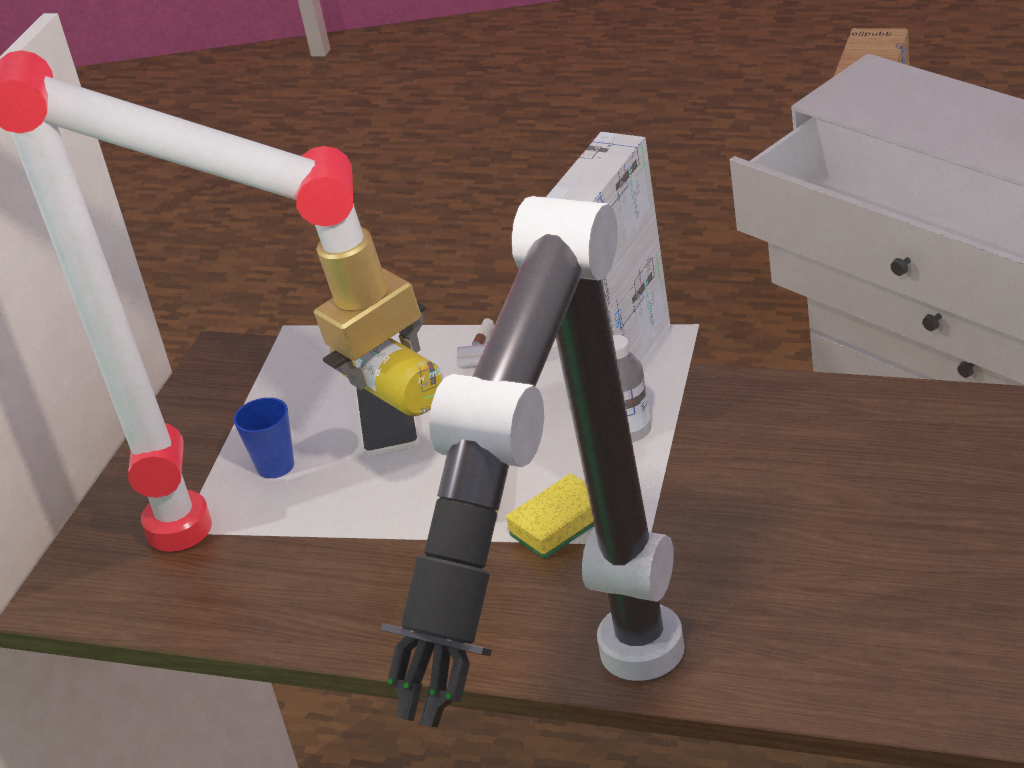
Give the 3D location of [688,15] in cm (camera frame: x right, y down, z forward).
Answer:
(45.5, -95.0, 521.8)

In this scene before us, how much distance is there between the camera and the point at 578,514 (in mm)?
2266

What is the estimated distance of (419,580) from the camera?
5.347ft

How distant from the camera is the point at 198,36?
5477mm

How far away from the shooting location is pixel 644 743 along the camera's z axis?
3.242m

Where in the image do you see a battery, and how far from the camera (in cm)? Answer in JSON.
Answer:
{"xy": [483, 332], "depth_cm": 260.6}

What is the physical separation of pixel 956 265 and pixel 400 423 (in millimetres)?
955

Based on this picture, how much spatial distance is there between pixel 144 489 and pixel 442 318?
2.010 meters

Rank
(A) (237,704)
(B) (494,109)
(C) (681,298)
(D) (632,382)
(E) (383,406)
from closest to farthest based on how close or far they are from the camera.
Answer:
(D) (632,382) < (E) (383,406) < (A) (237,704) < (C) (681,298) < (B) (494,109)

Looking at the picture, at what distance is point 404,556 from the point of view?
230.1 centimetres

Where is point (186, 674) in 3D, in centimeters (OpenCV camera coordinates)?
(-47.0, 42.0, 292.2)

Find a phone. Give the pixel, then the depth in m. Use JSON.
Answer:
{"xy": [384, 425], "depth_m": 2.489}

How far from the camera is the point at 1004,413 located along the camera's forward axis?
233.8 centimetres

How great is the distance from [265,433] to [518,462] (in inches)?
32.06

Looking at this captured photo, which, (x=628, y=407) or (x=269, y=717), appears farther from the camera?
(x=269, y=717)

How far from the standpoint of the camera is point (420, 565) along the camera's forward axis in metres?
1.634

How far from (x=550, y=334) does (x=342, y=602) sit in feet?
2.148

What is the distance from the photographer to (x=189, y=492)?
2.399 m

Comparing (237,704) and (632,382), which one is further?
(237,704)
